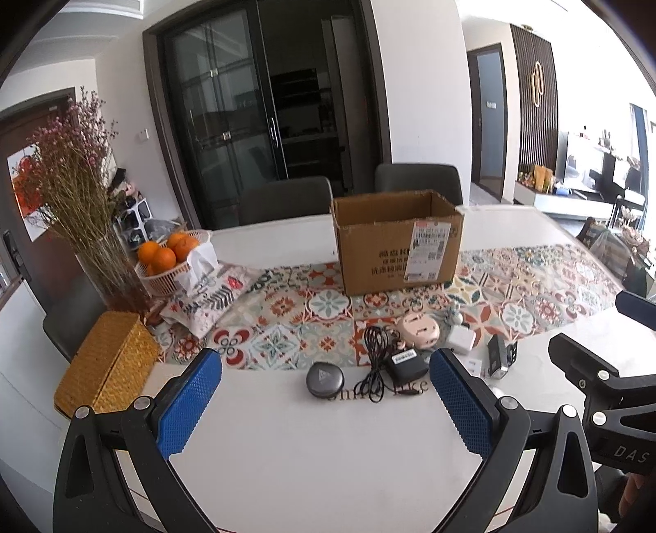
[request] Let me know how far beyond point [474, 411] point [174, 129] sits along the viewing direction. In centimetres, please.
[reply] 130.4
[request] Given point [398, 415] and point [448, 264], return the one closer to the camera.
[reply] point [398, 415]
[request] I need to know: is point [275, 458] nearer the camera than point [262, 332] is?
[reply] yes
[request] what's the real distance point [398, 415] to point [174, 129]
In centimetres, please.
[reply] 206.6
